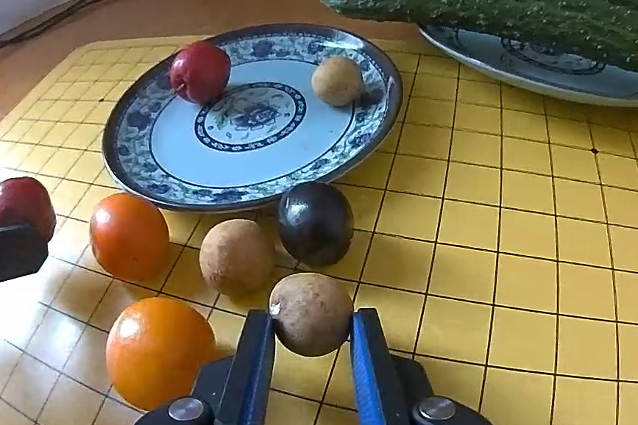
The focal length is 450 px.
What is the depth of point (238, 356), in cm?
9.7
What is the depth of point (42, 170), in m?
0.22
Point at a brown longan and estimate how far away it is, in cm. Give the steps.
Location: (312, 314)
Edges: (311, 273), (311, 356)
Size in the image = 356 − 273 = 83 px
True size ≈ 2.3 cm
Distance from the camera = focal length × true size / size in the image = 450 × 2.3 / 83 = 12.5 cm
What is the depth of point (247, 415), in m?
0.08
